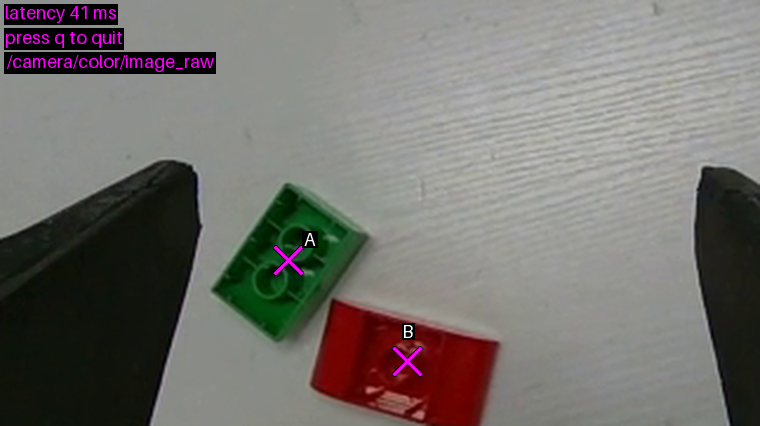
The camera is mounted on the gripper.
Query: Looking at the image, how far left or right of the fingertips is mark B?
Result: left: 1.8 cm
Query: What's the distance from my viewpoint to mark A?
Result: 33.5 cm
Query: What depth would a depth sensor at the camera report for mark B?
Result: 32.4 cm
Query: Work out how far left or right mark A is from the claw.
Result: left: 6.2 cm
